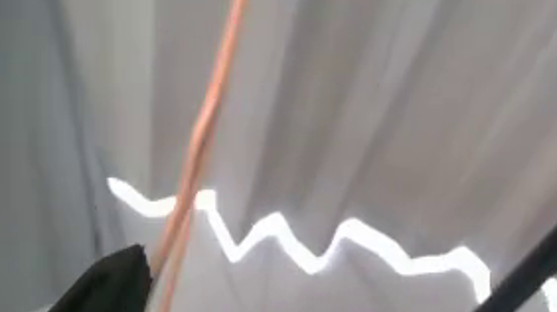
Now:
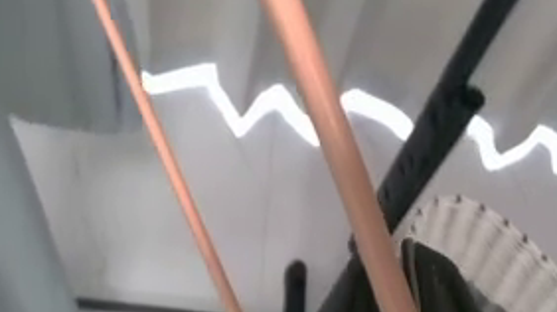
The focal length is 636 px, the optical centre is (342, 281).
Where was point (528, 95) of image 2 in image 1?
[528, 240]
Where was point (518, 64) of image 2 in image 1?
[519, 212]
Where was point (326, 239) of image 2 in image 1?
out of view
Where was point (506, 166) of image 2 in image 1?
hidden
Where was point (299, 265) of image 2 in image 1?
out of view
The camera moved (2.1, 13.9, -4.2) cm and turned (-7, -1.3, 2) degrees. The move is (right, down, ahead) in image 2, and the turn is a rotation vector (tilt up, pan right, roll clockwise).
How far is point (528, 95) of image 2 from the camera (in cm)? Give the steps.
In image 1: (528, 240)
Lens distortion: small
With the camera's turn undone = (528, 240) rotated by (7, 1.3, -2) degrees = (544, 153)
Parallax in y = 153 - 95 = 58 px
Pixels from centre = 153 - 281 = -128 px
Depth = (focal length × move down - pixels from centre × move ahead) / parallax = (636 × 13.9 - (-128) × (-4.2)) / 58 = (8840.4 - 537.6) / 58 = 8302.8 / 58 = 143.2 cm
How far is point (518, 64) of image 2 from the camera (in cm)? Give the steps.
In image 1: (519, 212)
Lens distortion: small
With the camera's turn undone = (519, 212) rotated by (7, 1.3, -2) degrees = (535, 125)
Parallax in y = 125 - 64 = 61 px
Pixels from centre = 125 - 281 = -156 px
Depth = (focal length × move down - pixels from centre × move ahead) / parallax = (636 × 13.9 - (-156) × (-4.2)) / 61 = (8840.4 - 655.2) / 61 = 8185.2 / 61 = 134.2 cm
